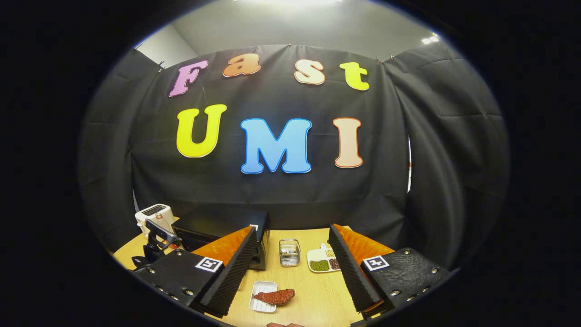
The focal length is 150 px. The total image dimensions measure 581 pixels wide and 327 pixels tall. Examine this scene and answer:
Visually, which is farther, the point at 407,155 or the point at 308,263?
the point at 407,155

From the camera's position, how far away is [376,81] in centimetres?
65.6

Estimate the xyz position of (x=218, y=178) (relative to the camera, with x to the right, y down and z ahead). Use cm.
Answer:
(-35.7, 6.5, 63.7)

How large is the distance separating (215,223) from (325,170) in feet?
1.750

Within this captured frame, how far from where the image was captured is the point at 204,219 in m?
0.422

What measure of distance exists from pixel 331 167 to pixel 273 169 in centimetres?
27.8

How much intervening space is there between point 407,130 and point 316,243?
834mm

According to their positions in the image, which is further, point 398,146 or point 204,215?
point 398,146

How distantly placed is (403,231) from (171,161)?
55.40 inches

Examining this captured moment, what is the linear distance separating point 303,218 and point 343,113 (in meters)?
0.636

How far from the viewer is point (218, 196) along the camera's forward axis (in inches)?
25.23

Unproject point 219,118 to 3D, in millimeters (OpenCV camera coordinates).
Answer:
(-361, -275, 618)

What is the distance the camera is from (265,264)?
15.39 inches

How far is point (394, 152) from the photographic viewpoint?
65.5 cm

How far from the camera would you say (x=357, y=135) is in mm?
675

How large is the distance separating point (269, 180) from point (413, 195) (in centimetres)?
76.5

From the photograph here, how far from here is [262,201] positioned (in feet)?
2.168

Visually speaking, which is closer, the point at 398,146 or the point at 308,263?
the point at 308,263

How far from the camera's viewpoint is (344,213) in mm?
692

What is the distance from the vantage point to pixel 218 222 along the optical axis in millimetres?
414

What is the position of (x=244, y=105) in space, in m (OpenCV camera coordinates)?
(-0.234, -0.343, 0.627)
